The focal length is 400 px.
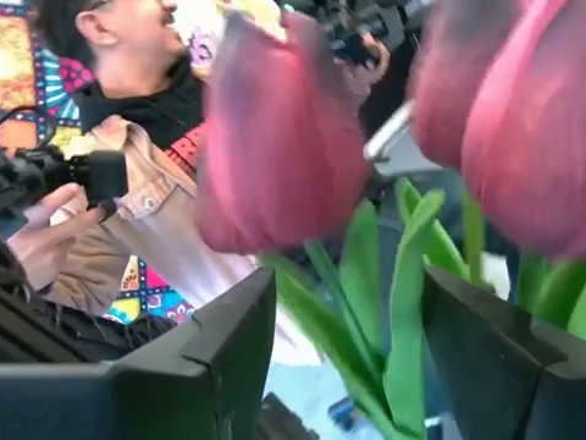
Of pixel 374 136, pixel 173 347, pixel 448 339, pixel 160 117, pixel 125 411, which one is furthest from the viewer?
pixel 374 136

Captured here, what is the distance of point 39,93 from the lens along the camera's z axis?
1.325m

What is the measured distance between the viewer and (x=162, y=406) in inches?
1.67

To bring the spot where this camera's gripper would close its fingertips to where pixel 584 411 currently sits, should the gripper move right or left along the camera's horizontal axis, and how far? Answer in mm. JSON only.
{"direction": "right", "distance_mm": 23}

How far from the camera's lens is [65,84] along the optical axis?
136.0 centimetres

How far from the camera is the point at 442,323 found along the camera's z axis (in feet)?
0.299

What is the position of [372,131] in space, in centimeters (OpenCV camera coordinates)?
(52.4, -57.6, 253.8)

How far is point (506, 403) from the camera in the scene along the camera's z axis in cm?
6.8

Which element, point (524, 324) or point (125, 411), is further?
point (524, 324)

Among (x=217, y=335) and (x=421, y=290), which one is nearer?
(x=217, y=335)

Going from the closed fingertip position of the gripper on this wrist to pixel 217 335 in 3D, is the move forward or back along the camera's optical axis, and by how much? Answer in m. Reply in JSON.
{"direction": "back", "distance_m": 0.042}

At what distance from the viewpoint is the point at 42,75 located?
4.347 ft

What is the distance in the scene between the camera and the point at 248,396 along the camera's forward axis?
0.077m

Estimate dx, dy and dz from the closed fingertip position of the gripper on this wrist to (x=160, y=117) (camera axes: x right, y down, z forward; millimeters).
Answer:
(-267, -212, 652)

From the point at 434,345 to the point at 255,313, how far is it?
0.157ft

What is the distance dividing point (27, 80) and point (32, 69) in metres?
0.040

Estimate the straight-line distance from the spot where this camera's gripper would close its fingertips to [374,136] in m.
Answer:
2.560

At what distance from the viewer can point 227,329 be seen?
6.9 cm

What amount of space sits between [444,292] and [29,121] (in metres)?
1.551

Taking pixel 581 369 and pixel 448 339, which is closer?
pixel 581 369

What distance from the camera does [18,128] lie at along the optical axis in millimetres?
1299

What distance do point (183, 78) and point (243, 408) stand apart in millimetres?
810

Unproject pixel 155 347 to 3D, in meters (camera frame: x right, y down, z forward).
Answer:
(-0.022, 0.021, 0.064)

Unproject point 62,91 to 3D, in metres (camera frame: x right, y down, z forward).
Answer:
(-0.775, -0.435, 1.357)

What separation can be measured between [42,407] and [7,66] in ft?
5.254

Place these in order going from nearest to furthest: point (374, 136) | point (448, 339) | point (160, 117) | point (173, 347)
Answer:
point (173, 347) → point (448, 339) → point (160, 117) → point (374, 136)
